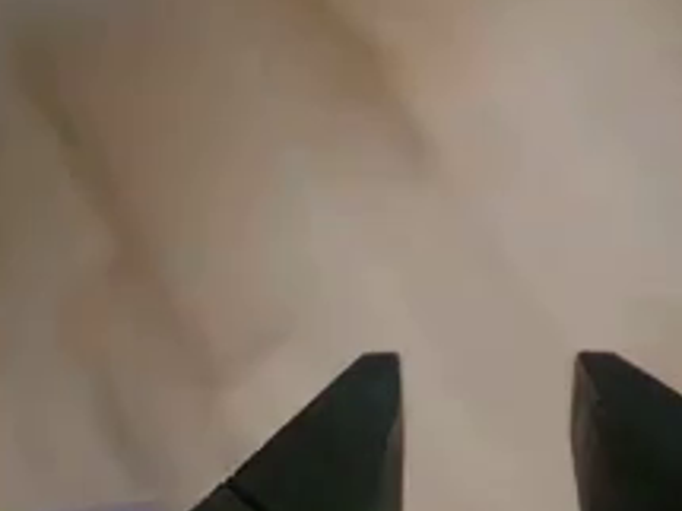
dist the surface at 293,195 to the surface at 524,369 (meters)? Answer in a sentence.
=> The Euclidean distance from the surface at 293,195 to the surface at 524,369 measures 0.116 meters.
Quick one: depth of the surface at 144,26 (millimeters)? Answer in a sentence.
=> Relative to the camera, the surface at 144,26 sits at a depth of 453 millimeters.
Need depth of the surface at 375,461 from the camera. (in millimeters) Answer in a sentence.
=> Relative to the camera, the surface at 375,461 sits at a depth of 80 millimeters.
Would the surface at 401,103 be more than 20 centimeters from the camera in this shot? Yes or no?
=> Yes.
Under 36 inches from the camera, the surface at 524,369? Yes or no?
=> Yes.
